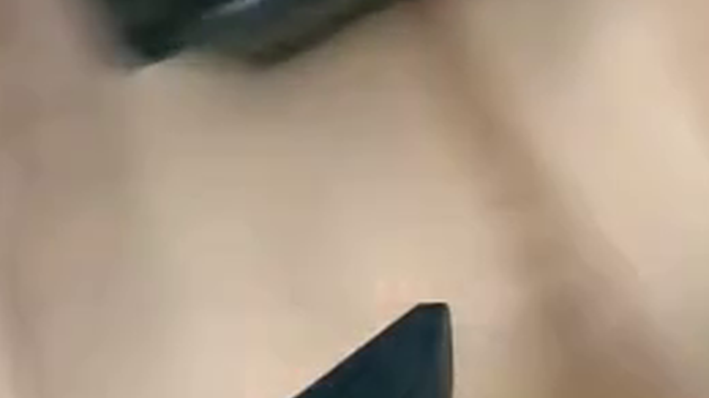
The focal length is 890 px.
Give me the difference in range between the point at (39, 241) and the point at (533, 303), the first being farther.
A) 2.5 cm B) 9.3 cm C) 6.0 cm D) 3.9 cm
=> D) 3.9 cm
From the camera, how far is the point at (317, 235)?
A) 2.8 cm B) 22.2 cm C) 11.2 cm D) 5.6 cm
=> B) 22.2 cm
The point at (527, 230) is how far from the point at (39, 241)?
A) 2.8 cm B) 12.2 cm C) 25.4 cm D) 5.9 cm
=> B) 12.2 cm
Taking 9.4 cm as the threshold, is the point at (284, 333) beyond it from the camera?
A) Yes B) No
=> A) Yes
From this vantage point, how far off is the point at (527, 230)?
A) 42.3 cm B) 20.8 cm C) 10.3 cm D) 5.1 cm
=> B) 20.8 cm
